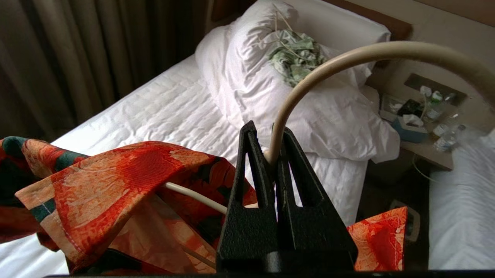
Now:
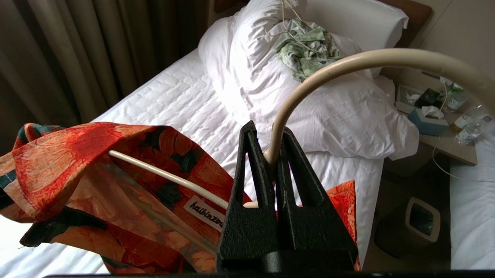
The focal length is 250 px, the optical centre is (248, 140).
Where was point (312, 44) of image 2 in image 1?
[302, 52]
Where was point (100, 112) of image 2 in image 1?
[97, 111]
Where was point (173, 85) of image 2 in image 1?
[171, 87]
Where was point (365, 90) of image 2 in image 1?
[350, 96]
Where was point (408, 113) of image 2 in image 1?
[392, 121]
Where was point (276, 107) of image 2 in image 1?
[267, 109]
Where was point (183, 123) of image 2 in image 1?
[179, 123]
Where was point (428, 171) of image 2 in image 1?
[410, 177]
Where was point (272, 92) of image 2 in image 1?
[264, 96]
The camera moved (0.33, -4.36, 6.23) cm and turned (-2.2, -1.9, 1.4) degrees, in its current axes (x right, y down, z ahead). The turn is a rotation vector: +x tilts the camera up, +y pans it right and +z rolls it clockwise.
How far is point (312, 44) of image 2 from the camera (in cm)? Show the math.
In image 1: (302, 52)
Lens distortion: small
Without the rotation = (302, 52) rotated by (2.2, 1.9, -1.4) degrees = (309, 39)
Parallax in y = 39 − 44 = -5 px, too small to triangulate
Depth by eye ≈ 98.0 cm
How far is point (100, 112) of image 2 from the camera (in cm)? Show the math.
In image 1: (97, 111)
Lens distortion: small
Without the rotation = (97, 111) rotated by (2.2, 1.9, -1.4) degrees = (107, 105)
Parallax in x = 107 − 100 = 7 px, too small to triangulate
Depth by eye ≈ 168.3 cm
